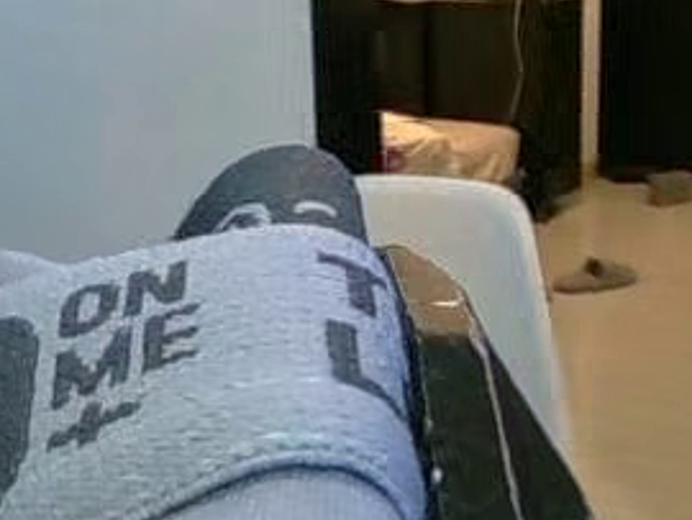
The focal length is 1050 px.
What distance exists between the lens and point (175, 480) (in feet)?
0.212

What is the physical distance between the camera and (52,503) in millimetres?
67

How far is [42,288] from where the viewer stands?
79 mm

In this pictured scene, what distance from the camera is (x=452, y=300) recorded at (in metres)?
0.090

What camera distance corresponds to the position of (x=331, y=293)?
0.077 m

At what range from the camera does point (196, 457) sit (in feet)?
0.214

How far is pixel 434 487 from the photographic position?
0.236 feet

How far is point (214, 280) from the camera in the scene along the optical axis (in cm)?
7.6

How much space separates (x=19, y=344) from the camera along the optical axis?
76 millimetres
